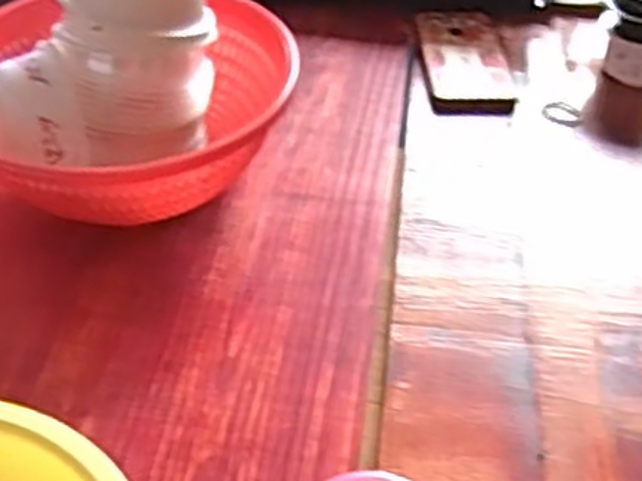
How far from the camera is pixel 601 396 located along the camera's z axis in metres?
0.575

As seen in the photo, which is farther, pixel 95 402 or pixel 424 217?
pixel 424 217

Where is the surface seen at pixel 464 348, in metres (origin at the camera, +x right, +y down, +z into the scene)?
(0.095, 0.072, 0.605)

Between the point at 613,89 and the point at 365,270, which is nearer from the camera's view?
the point at 365,270

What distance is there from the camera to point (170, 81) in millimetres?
660

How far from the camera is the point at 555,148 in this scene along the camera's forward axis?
772 millimetres

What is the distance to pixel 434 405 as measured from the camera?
22.32 inches

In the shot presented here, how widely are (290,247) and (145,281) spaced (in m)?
0.107

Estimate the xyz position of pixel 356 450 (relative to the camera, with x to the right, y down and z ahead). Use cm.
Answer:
(2.1, 12.6, 54.4)

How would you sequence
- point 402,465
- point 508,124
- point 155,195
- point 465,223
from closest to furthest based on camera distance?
point 402,465
point 155,195
point 465,223
point 508,124

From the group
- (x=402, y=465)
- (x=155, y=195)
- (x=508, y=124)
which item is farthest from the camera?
(x=508, y=124)

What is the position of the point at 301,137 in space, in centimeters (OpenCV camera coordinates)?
(-1.6, -8.6, 77.0)

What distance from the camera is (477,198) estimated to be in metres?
0.717

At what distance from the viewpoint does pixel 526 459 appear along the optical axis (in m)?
0.537

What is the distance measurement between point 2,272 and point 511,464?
1.237 feet

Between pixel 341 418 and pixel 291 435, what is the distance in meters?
0.033

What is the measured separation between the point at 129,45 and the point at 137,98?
37 millimetres

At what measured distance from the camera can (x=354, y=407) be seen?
561 mm

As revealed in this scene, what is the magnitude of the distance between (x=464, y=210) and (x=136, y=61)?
268 mm

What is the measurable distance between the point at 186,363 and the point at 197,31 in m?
0.236

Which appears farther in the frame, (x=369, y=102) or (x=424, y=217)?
(x=369, y=102)

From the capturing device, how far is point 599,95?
84.0cm

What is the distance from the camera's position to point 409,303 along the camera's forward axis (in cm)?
64.3
